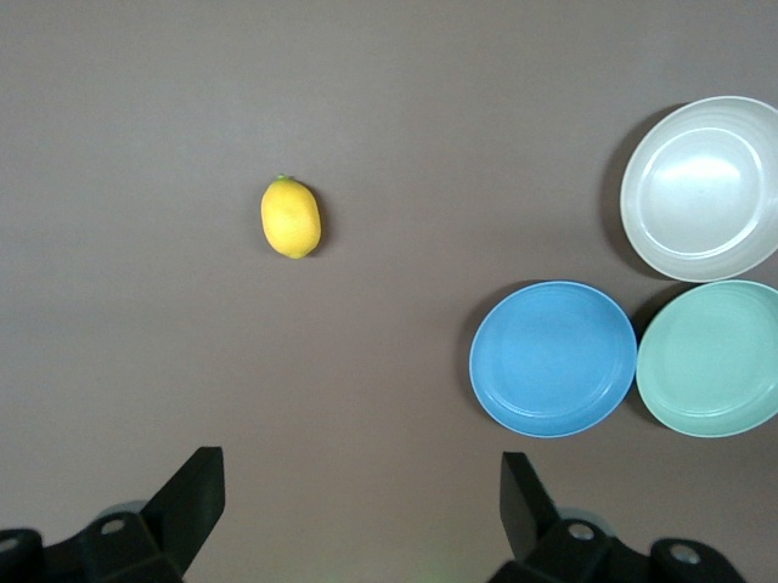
what's the side-to-side gap from the fingers to the lemon near column 289, row 211
A rough figure will do.
Answer: Left 10 centimeters
How much reach is still needed along the approach axis to get level with the lemon near column 289, row 211? A rough figure will do.
Answer: About 35 centimeters
